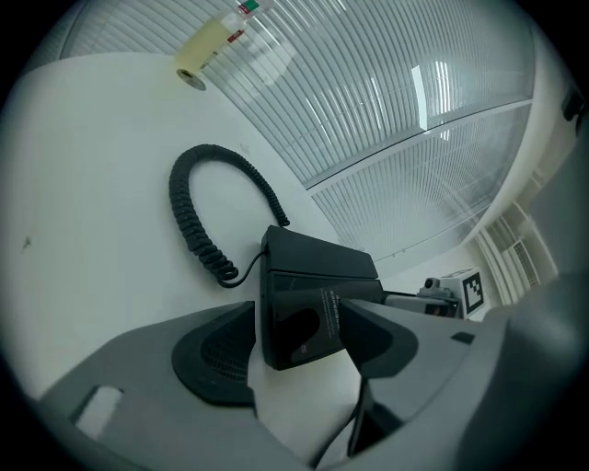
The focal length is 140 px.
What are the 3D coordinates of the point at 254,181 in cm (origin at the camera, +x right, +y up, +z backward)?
(-5.8, 7.5, -18.4)

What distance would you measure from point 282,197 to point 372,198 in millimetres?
499

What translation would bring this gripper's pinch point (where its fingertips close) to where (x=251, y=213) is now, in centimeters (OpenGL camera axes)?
(-5.9, 7.8, -4.5)

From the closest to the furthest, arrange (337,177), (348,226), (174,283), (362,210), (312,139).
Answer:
(174,283) → (312,139) → (337,177) → (362,210) → (348,226)

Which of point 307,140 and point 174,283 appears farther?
point 307,140

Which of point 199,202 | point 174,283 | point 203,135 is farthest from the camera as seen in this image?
point 203,135

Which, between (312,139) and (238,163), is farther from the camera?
(312,139)

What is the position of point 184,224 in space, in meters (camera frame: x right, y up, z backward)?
(-0.068, 0.007, -0.072)

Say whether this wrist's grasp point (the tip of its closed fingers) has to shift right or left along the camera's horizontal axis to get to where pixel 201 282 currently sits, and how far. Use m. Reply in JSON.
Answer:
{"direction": "left", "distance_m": 0.070}

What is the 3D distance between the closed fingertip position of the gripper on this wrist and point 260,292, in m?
0.04

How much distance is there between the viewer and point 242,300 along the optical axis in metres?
0.10

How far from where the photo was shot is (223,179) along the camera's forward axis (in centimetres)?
13.2

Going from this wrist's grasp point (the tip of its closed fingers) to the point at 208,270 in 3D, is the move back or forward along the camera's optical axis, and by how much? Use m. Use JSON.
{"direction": "back", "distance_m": 0.023}

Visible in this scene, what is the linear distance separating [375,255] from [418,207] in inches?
22.56

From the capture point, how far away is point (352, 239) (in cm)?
85.5

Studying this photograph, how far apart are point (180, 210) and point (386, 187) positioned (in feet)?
2.25

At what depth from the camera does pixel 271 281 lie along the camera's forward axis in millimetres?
101

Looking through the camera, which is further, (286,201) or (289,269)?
(286,201)

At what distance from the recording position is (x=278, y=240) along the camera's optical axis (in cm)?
11.4

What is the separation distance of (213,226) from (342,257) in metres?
0.12

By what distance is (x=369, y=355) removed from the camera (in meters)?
0.05

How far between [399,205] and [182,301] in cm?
86.1

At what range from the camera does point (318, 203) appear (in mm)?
577

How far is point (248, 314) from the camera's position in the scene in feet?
0.24

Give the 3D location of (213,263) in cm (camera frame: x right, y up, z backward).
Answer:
(-5.2, -1.8, -8.0)

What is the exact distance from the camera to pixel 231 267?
0.09m

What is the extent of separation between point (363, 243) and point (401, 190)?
1.488 feet
